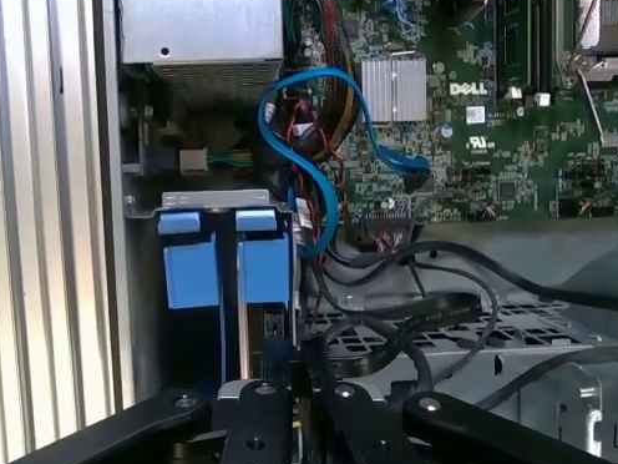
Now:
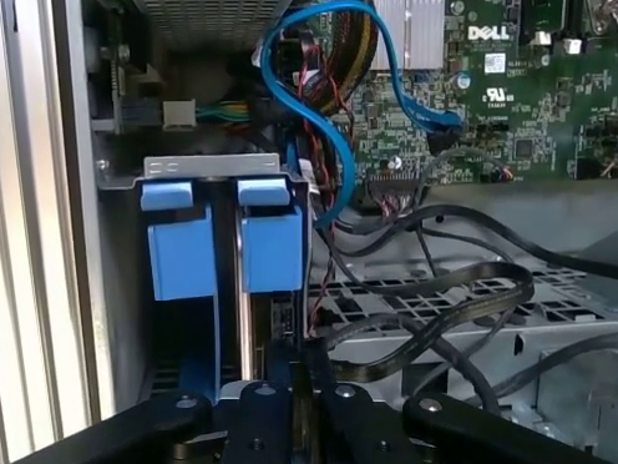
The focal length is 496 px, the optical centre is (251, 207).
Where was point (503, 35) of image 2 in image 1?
[482, 90]
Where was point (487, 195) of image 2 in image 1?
[477, 232]
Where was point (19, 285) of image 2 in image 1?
[55, 311]
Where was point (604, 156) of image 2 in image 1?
[584, 196]
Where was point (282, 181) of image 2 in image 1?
[271, 211]
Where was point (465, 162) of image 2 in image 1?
[452, 203]
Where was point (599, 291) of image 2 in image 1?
[581, 320]
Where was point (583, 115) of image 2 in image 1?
[561, 159]
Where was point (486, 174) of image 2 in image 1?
[472, 213]
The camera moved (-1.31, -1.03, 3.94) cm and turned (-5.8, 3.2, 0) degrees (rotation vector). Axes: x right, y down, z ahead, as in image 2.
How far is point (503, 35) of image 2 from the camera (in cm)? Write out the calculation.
In image 1: (482, 90)
Lens distortion: small
Without the rotation = (482, 90) rotated by (5.8, -3.2, 0) degrees = (455, 39)
Disparity in x = 455 - 503 = -48 px
Pixels from centre = 455 - 251 = 204 px
Depth = (focal length * move right - pixels from centre * move ahead) / disparity = (496 * (-1.31) - 204 * 3.94) / (-48) = (-649.76 - 803.76) / (-48) = -1453.52 / (-48) = 30.3 cm
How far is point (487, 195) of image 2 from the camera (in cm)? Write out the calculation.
In image 1: (477, 232)
Lens distortion: small
Without the rotation = (477, 232) rotated by (5.8, -3.2, 0) degrees = (444, 182)
Disparity in x = 444 - 487 = -43 px
Pixels from centre = 444 - 251 = 193 px
Depth = (focal length * move right - pixels from centre * move ahead) / disparity = (496 * (-1.31) - 193 * 3.94) / (-43) = (-649.76 - 760.42) / (-43) = -1410.18 / (-43) = 32.8 cm
